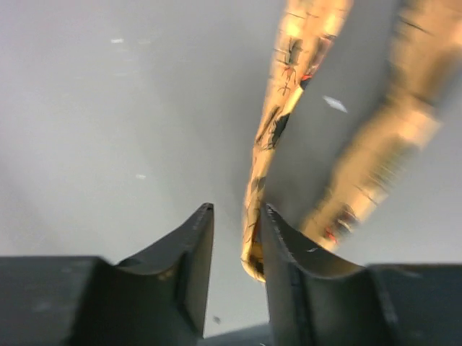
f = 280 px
**From the tips of the fingers, how far is it to the golden-yellow beetle-printed fabric necktie at (x=427, y=36)?
A. 4.7 inches
B. 2.2 inches**
A

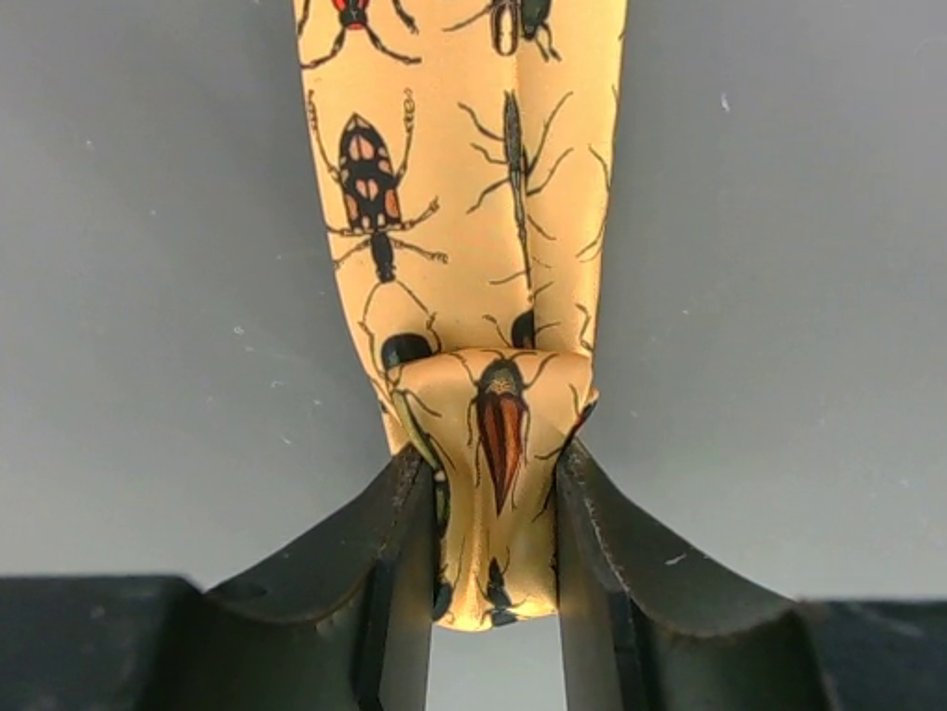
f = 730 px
**From the tips of the fingers, how far is it to the golden-yellow beetle-printed fabric necktie at (x=458, y=32)?
A. 1.9 inches
B. 3.1 inches**
B

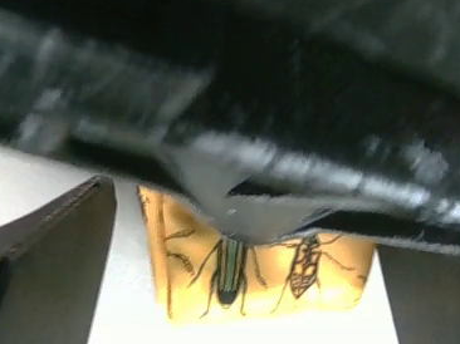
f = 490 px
**From the tips of the fingers, how far is it to the golden-yellow beetle-printed fabric necktie at (x=213, y=276)?
A. 1.2 inches
B. 2.0 inches
C. 3.6 inches**
A

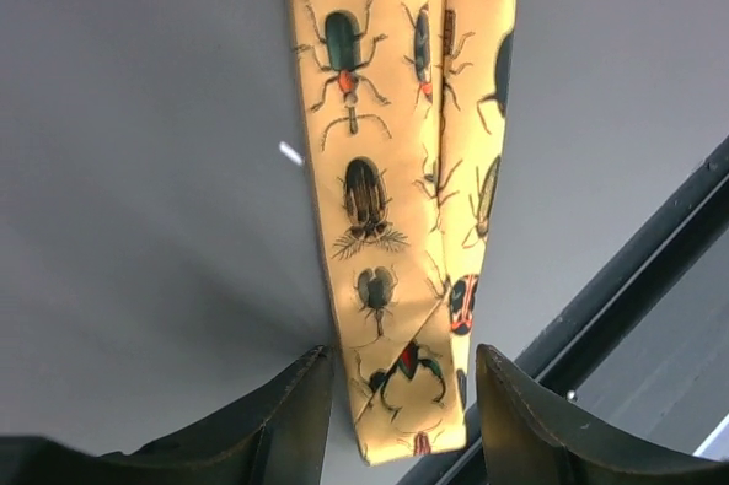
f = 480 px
**From the tips of the fingers, how far is it to the golden-yellow beetle-printed fabric necktie at (x=406, y=79)?
A. 3.1 inches
B. 4.6 inches
C. 6.9 inches
D. 10.2 inches**
A

